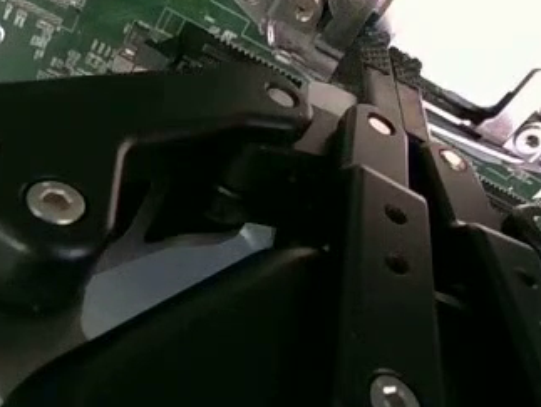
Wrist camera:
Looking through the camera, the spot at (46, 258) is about 0.070 m away.
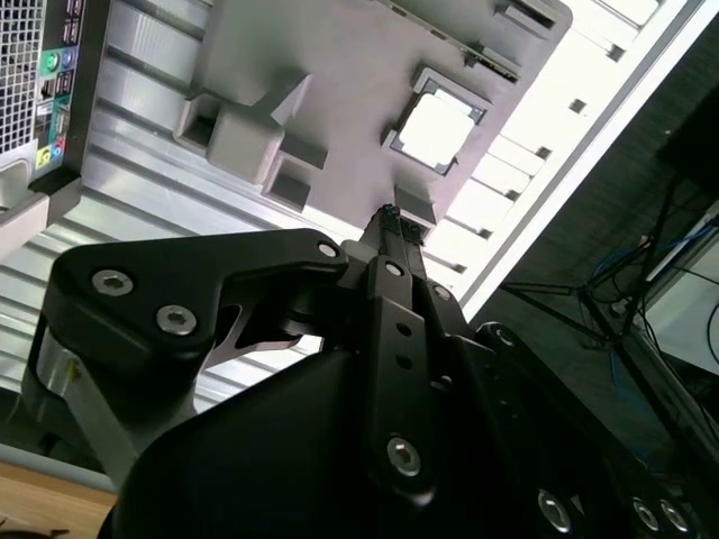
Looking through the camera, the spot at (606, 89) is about 0.318 m away.
